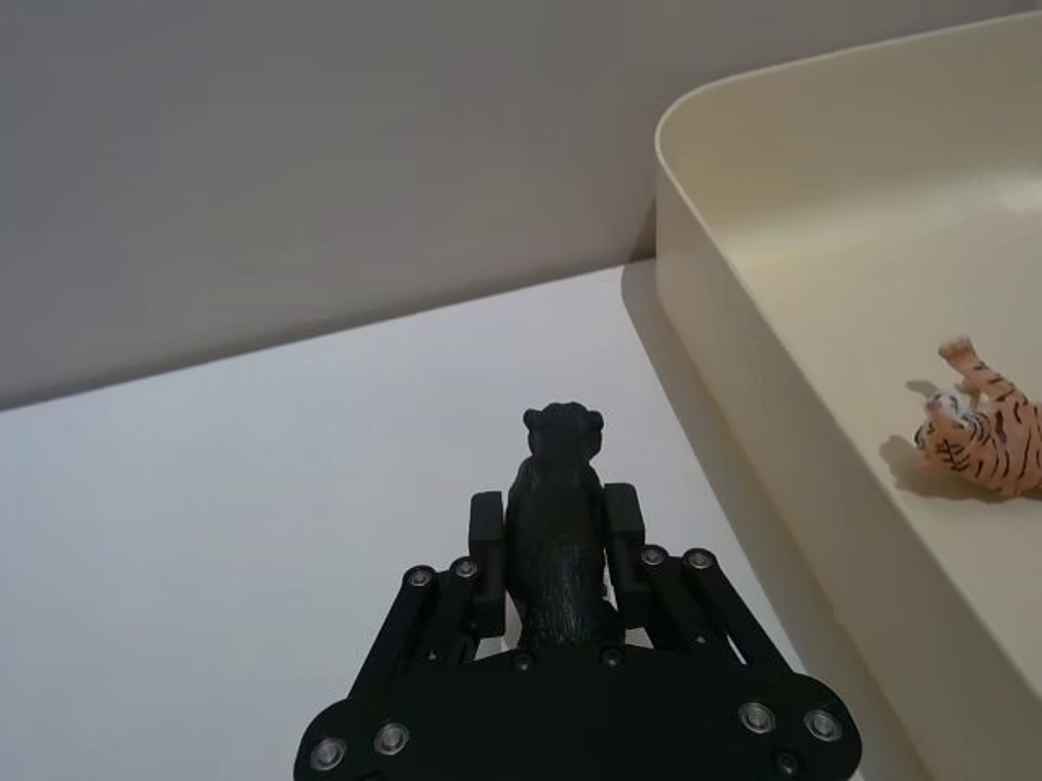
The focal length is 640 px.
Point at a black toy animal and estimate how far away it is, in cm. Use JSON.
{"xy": [556, 500], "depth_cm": 16.5}
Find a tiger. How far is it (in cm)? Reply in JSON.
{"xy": [982, 440], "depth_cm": 22.6}
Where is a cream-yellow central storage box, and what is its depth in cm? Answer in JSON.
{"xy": [852, 194], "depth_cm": 30.6}
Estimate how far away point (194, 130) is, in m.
0.23
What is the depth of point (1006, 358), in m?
0.27
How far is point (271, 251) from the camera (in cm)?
28.3
